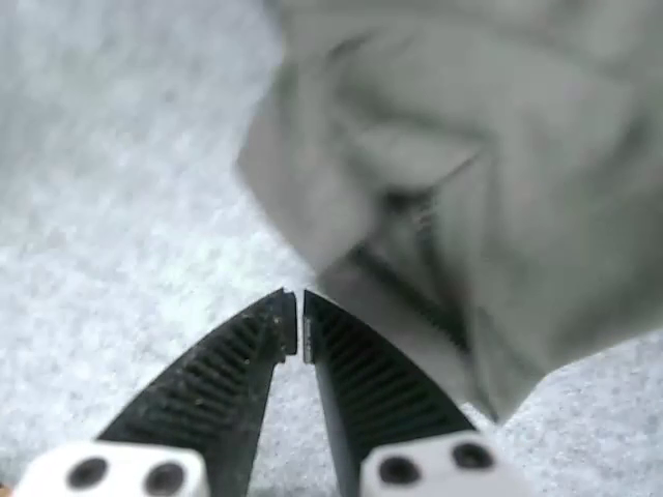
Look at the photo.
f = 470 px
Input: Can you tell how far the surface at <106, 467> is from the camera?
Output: approximately 2.9 inches
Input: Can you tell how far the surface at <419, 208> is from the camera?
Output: approximately 5.1 inches
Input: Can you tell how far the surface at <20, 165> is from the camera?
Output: approximately 5.0 inches
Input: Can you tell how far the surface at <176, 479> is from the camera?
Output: approximately 2.9 inches
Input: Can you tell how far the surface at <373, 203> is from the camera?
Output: approximately 5.1 inches
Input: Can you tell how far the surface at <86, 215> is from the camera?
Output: approximately 5.2 inches
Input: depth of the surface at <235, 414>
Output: approximately 3.5 inches
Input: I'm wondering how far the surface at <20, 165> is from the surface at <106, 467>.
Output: approximately 3.5 inches
